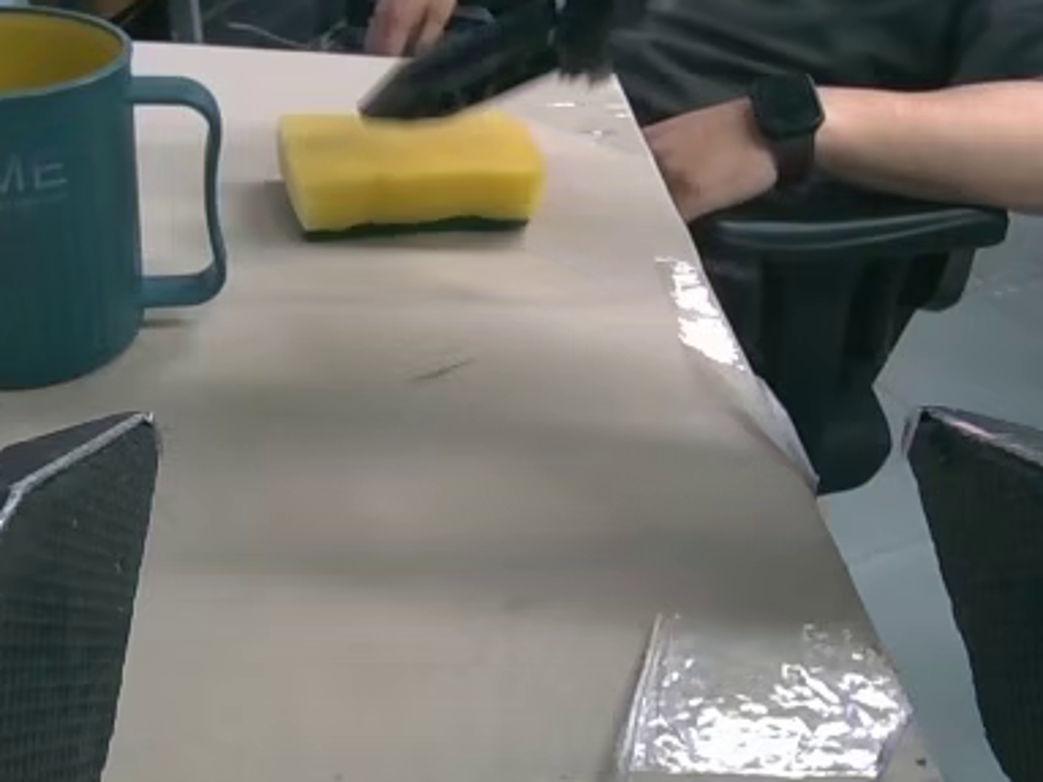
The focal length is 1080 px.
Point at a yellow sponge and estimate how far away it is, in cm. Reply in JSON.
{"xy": [363, 175], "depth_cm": 39.7}
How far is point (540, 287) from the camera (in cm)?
38.9
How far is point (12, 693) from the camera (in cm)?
6.8
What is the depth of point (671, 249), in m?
0.42
